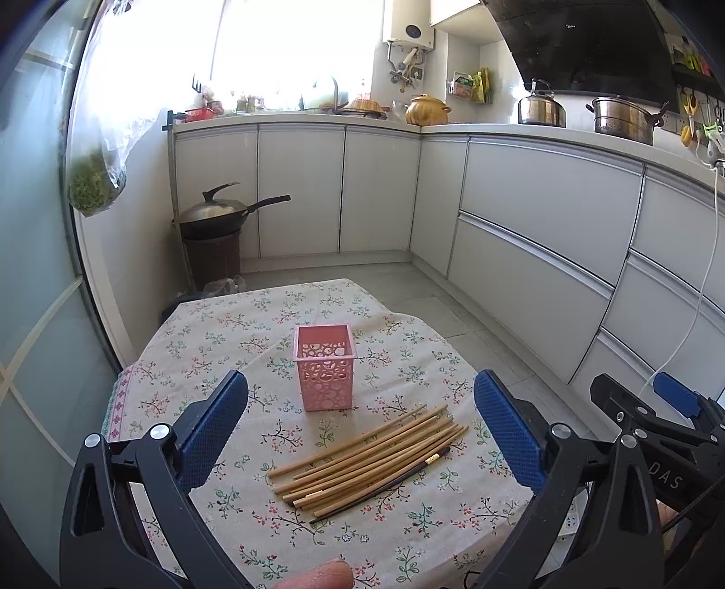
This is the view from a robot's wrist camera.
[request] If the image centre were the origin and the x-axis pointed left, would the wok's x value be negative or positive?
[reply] positive
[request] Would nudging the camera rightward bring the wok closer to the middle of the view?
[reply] no
